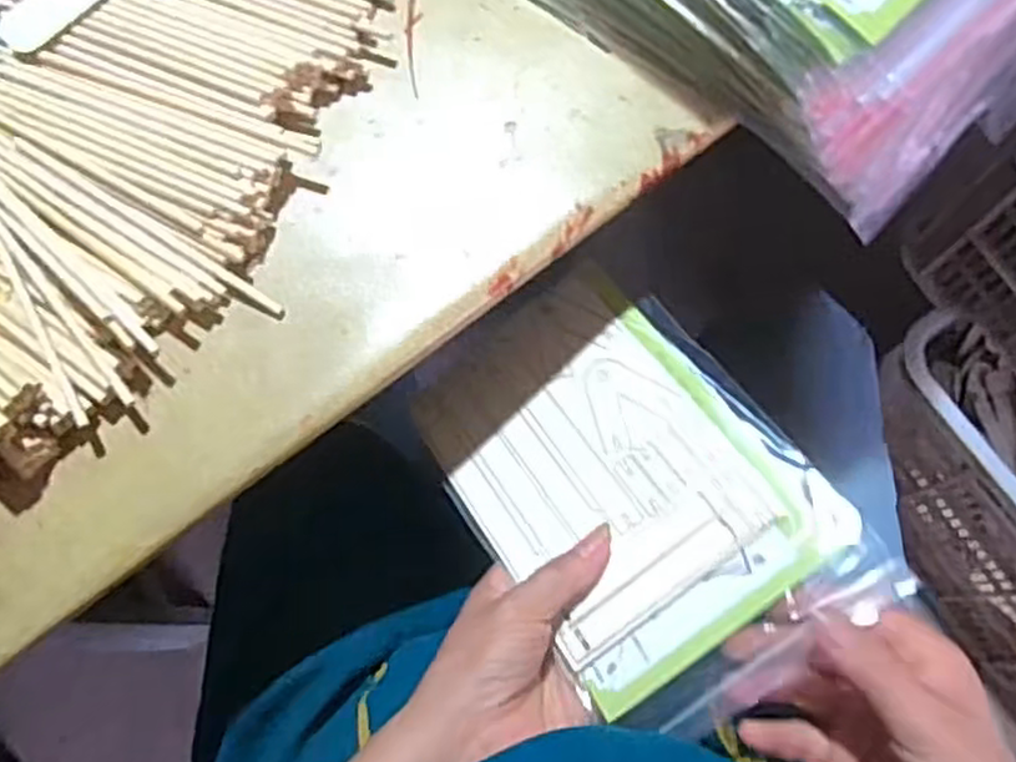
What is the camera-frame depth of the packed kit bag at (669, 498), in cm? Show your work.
Edge pixels: (474, 331), (724, 716)
Actual size across the view: about 24.1 cm
Apparent size = sqrt((724 - 474)^2 + (716 - 331)^2) = 459 px
Focal length: about 870 px
Distance from the camera = focal length * actual size / apparent size = 870 * 24.1 / 459 = 45.7 cm
